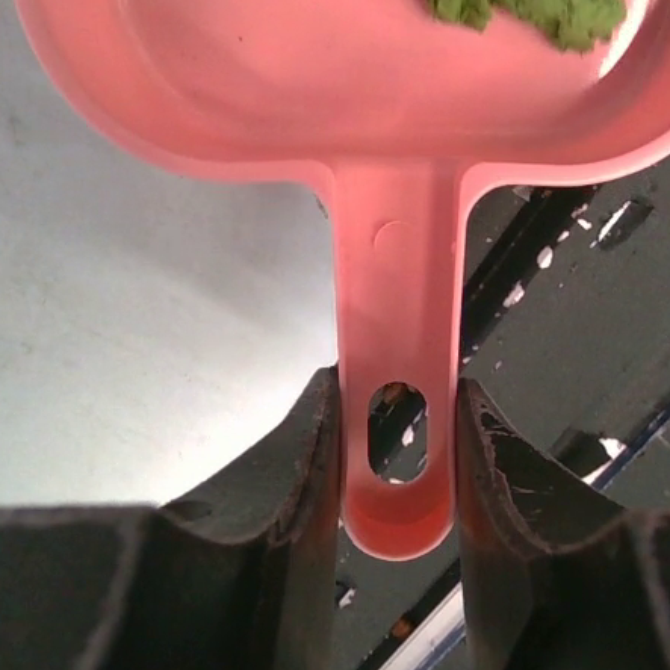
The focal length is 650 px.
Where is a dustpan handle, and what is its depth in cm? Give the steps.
Pixel: (397, 212)
Endpoints: (397, 165), (397, 558)
Span in pixels = 558 - 165 = 393 px
Physical span ≈ 7.7 cm
Distance = focal length × physical span / span in pixels = 650 × 7.7 / 393 = 12.7 cm
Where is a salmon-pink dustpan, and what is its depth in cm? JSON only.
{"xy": [259, 62], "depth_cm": 14.4}
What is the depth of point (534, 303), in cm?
17.6
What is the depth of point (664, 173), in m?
0.161
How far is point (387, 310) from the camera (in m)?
0.128
